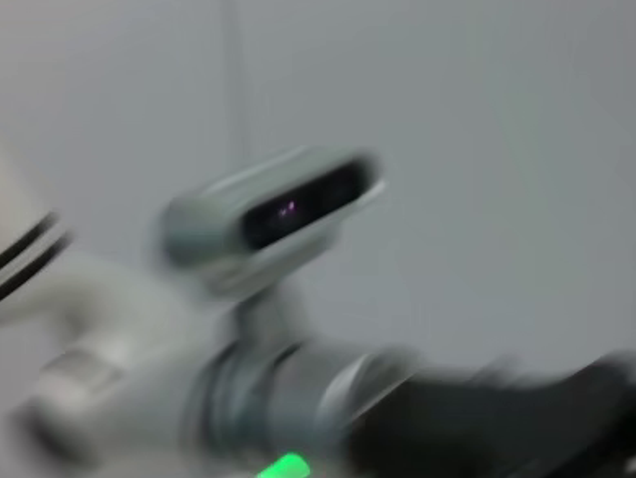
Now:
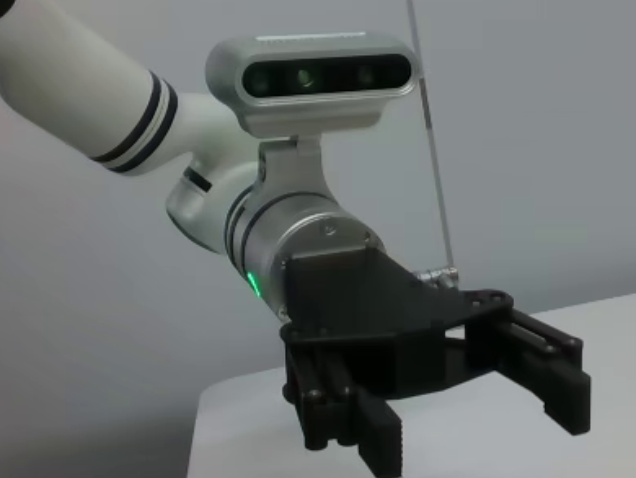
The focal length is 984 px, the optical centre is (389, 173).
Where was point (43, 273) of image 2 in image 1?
out of view
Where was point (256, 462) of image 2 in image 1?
out of view
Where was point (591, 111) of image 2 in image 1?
[401, 250]
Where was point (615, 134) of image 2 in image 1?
[423, 273]
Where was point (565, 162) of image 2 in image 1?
[375, 298]
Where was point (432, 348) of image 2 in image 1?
moved
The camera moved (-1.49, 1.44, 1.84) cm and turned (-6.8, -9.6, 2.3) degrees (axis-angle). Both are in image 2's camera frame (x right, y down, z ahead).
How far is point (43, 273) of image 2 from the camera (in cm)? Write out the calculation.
Same point in image 1: out of view, so can't triangulate
Depth by eye ≈ 82.4 cm
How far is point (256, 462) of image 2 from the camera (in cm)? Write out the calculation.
Same point in image 1: out of view, so can't triangulate
Depth by eye ≈ 66.3 cm
